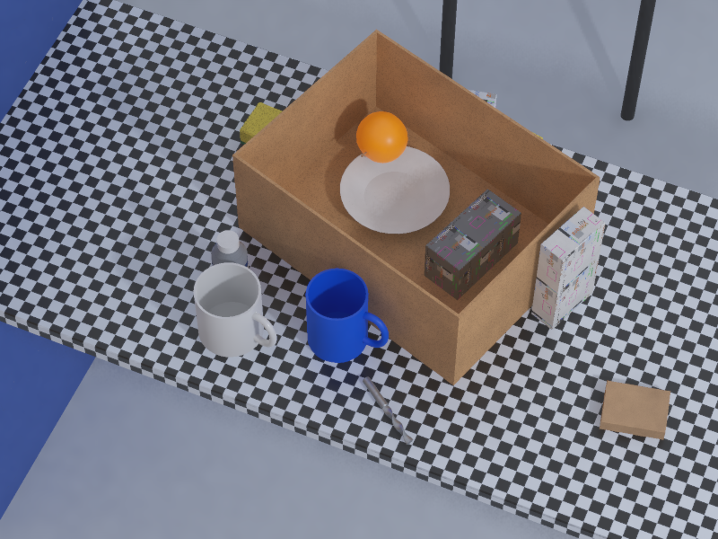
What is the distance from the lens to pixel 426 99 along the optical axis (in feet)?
9.208

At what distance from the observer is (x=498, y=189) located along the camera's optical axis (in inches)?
111.53

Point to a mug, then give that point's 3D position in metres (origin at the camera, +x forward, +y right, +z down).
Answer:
(339, 316), at (2.709, -0.027, 0.065)

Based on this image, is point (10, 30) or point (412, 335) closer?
point (412, 335)

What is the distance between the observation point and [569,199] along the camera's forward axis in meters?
2.720

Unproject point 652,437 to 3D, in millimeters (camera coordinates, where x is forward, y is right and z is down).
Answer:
(2604, 392, 223)

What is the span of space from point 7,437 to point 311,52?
1142mm

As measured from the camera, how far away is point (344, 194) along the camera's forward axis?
9.195 feet

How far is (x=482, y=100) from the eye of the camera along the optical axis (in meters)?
2.712

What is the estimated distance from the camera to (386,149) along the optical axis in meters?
2.782

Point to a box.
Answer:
[634, 410]

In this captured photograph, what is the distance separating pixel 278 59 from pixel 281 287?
0.416 meters

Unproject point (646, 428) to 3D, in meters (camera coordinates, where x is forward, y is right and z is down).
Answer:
(2.591, 0.382, 0.212)

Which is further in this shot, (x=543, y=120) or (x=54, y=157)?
(x=543, y=120)

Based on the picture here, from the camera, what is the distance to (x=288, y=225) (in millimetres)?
2682

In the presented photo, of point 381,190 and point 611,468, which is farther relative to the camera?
point 381,190

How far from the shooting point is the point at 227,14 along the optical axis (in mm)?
4123

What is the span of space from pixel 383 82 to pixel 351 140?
9.9 centimetres

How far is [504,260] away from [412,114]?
26.9 cm
